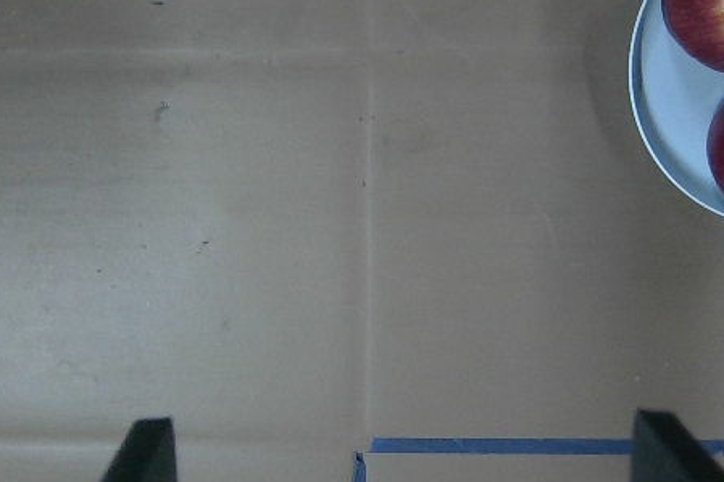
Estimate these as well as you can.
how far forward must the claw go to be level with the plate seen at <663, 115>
10.2 inches

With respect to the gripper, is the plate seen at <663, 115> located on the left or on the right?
Right

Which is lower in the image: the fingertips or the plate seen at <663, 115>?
The fingertips

